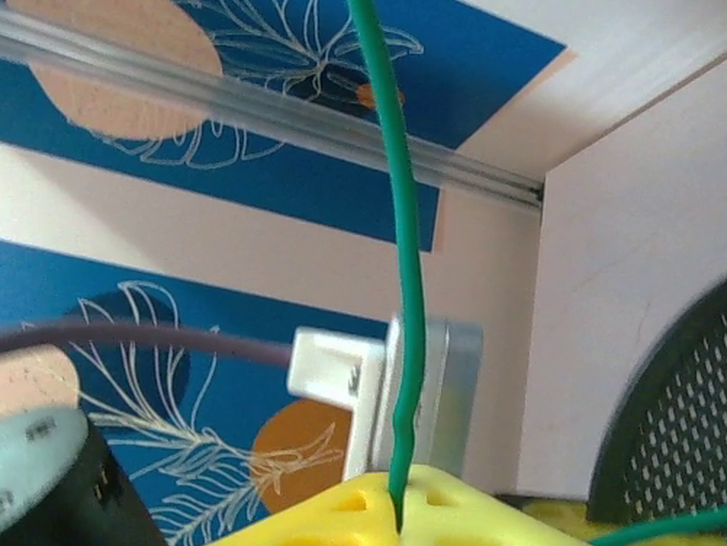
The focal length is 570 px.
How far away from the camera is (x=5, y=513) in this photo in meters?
0.12

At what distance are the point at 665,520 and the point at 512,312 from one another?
66.4 centimetres

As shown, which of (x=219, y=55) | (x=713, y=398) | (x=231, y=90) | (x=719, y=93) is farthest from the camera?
(x=231, y=90)

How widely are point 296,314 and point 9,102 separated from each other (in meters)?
0.41

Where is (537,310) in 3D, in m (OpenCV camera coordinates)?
(0.227, 0.048, 0.731)

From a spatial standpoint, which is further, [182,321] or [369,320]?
[369,320]

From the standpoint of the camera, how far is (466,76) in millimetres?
638

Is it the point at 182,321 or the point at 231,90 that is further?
the point at 231,90

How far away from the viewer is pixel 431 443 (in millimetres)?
143

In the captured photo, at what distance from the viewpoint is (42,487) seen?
122 millimetres

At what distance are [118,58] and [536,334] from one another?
0.61 meters

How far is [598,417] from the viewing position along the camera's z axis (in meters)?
0.57

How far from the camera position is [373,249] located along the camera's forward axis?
0.77m

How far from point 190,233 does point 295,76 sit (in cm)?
22.6

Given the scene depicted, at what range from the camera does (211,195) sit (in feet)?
2.36

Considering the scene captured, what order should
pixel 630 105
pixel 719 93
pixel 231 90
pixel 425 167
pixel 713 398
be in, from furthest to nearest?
pixel 425 167 > pixel 231 90 > pixel 630 105 > pixel 719 93 > pixel 713 398

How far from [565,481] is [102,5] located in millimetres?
712

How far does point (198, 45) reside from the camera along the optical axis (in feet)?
2.19

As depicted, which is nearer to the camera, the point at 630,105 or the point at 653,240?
the point at 653,240

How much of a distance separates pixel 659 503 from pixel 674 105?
538 mm

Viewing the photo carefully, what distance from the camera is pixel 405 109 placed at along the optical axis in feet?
2.37

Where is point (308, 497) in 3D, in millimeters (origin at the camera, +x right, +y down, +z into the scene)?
(-65, 267, 671)

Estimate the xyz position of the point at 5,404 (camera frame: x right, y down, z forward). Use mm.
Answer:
(-375, 138, 606)
